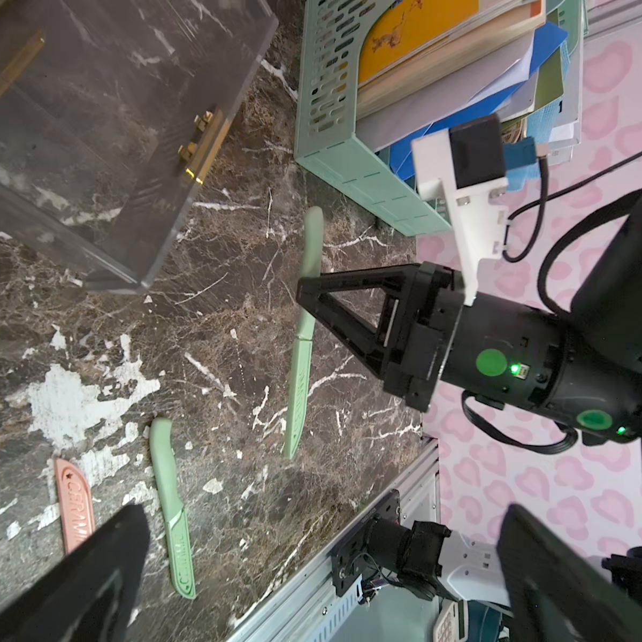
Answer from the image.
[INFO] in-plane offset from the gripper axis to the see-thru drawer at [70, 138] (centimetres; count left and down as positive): +18.4, -8.1
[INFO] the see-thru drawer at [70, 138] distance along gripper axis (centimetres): 22.9
